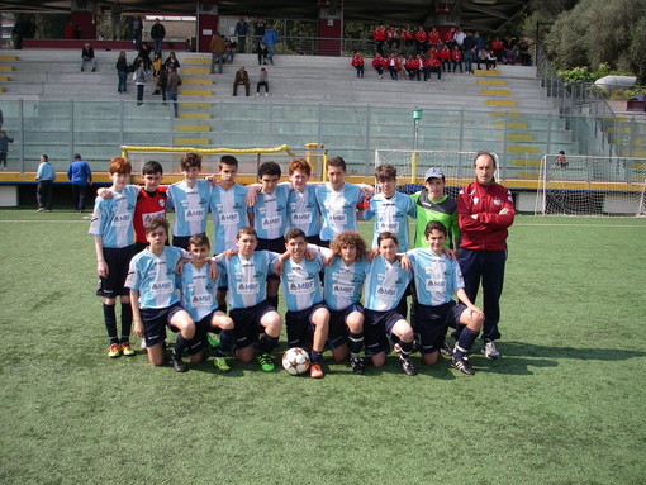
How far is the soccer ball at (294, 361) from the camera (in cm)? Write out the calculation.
Edge pixels: (296, 347), (296, 375)
Real size ≈ 22.1 cm
Size in pixels = 375 - 347 = 28 px
Focal length ≈ 670 px
Distance from the camera = focal length · real size / size in pixels = 670 · 22.1 / 28 = 528.8 cm
